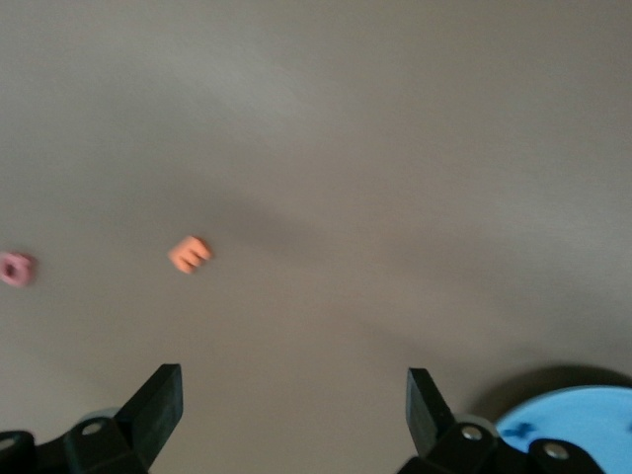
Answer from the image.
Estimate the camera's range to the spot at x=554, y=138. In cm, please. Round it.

28 cm

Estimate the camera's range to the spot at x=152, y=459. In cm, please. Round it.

12 cm

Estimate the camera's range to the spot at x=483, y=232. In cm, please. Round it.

30 cm

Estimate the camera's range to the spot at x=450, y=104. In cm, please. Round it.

29 cm

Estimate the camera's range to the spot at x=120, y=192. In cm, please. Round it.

35 cm

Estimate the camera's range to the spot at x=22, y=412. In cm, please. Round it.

41 cm

